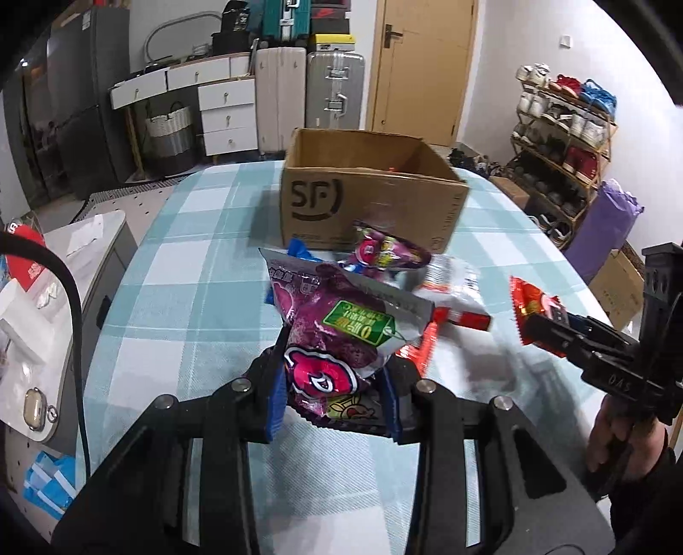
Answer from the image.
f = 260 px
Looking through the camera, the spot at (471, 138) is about 203 centimetres away.
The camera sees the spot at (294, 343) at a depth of 9 centimetres.
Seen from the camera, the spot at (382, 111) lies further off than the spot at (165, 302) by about 170 centimetres.
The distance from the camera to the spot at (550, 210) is 115 centimetres.
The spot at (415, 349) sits 19 centimetres from the camera.
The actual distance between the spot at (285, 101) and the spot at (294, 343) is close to 165 centimetres.
